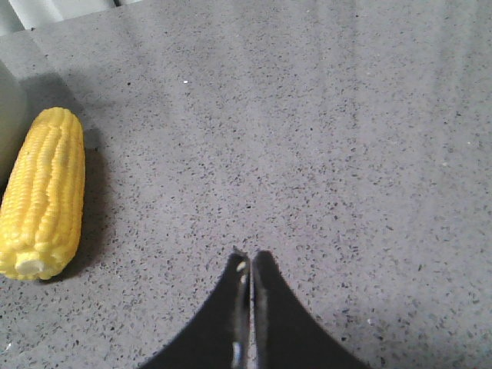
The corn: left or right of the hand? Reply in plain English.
Left, no doubt.
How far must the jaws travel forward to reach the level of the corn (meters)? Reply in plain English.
About 0.122 m along the axis.
